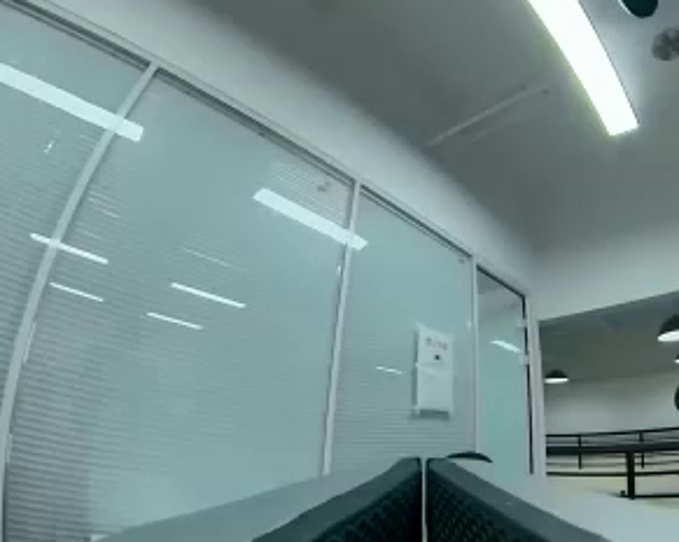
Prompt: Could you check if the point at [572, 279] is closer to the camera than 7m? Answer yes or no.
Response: yes

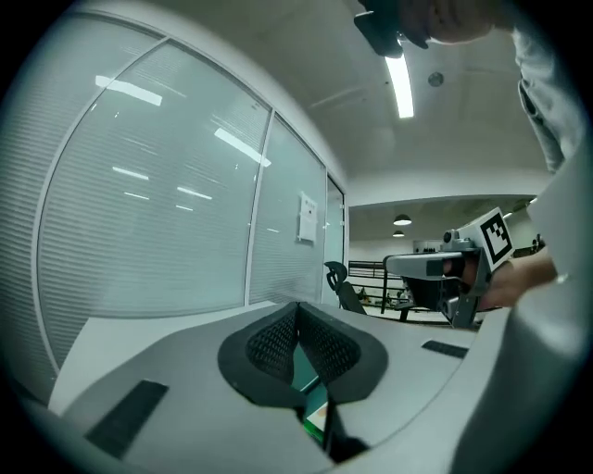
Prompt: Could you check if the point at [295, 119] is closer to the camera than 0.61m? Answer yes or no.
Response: no

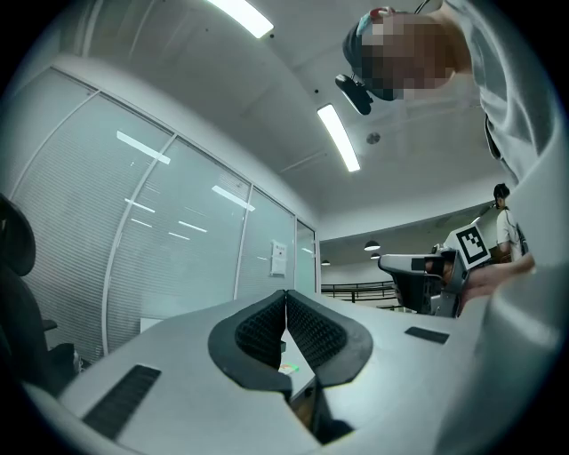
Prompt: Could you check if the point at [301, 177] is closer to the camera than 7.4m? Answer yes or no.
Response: yes

